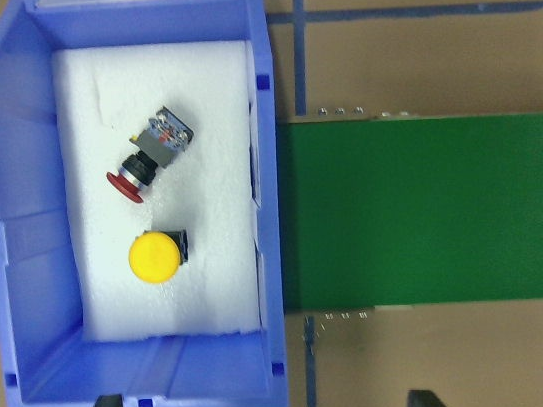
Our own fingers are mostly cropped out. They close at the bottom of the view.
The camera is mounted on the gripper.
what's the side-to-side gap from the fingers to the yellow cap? Left: 6.6 cm.
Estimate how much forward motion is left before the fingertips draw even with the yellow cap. Around 18.9 cm.
